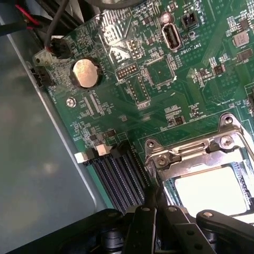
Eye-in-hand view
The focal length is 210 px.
pixel (x=171, y=212) depth (from camera) - 4.0 inches
camera-to-cpu located at (x=210, y=193) distance - 5.7 inches
camera-to-shiny metal-framed socket located at (x=191, y=153) distance - 5.6 inches
Distance (the shiny metal-framed socket located at (x=191, y=153), the cpu located at (x=210, y=193)) - 1.3 inches
pixel (x=16, y=177) distance to camera - 5.1 inches
d(pixel (x=46, y=174), pixel (x=223, y=96)) - 5.1 inches
direct distance pixel (x=234, y=27)–pixel (x=186, y=90) - 1.8 inches
